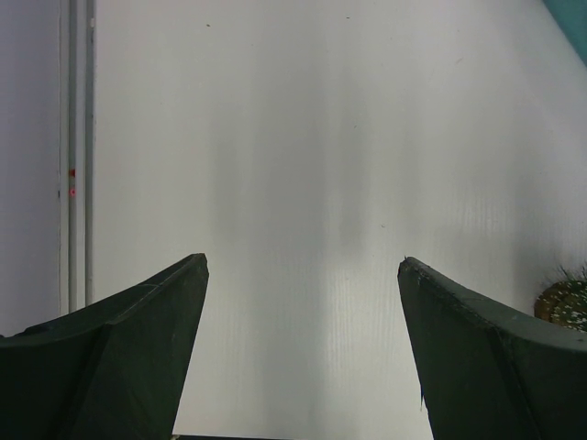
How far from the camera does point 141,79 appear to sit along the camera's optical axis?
361 millimetres

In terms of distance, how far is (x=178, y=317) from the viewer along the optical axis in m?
0.117

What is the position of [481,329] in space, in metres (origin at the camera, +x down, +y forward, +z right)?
(0.024, 0.079, 0.041)

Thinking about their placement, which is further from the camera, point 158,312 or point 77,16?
point 77,16

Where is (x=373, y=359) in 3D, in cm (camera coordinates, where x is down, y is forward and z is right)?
(13.9, 35.5, 7.5)

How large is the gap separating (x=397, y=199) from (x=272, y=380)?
0.220m

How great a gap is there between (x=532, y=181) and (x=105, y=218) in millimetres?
427

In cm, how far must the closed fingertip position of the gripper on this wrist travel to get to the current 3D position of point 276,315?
22.3

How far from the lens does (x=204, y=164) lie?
14.14 inches

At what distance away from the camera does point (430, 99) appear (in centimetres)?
34.9

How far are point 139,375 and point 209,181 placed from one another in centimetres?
28.4

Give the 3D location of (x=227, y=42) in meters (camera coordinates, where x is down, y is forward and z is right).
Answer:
(-0.179, 0.357, -0.071)

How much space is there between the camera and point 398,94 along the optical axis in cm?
35.0

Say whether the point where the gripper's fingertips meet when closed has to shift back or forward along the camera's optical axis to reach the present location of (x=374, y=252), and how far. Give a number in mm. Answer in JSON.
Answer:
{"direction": "forward", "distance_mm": 204}

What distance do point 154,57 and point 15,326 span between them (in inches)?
12.05

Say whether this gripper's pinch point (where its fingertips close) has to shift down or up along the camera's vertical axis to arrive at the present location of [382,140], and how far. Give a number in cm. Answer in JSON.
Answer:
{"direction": "up", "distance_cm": 9.8}

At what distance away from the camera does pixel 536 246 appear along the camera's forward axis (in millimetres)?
347

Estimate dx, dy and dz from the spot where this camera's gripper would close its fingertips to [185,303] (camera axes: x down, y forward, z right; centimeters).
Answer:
(1.0, -2.5, -4.0)

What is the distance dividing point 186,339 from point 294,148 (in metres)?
0.259

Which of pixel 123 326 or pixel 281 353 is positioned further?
pixel 281 353

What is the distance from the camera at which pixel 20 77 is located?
359mm

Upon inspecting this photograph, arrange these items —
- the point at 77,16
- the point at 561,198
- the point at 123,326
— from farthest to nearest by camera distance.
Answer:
the point at 77,16
the point at 561,198
the point at 123,326

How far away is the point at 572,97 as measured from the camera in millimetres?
343

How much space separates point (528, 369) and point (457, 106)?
0.337 m

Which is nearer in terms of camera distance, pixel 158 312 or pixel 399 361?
pixel 158 312

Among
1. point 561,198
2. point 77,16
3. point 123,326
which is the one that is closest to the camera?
point 123,326

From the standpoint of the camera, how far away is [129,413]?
0.085 meters
